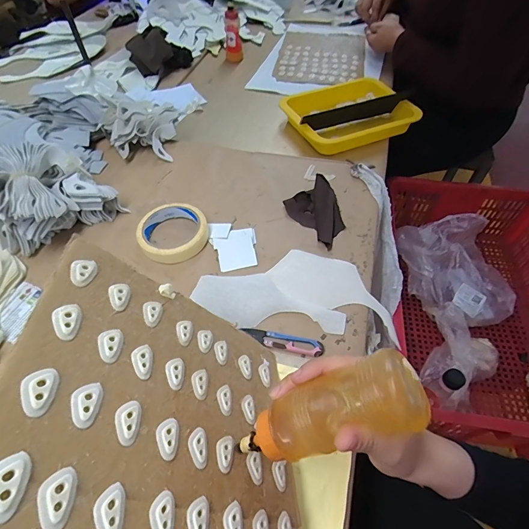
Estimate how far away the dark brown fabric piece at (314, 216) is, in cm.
51.9
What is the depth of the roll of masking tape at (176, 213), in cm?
48.9
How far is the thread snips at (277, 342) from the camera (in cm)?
39.8
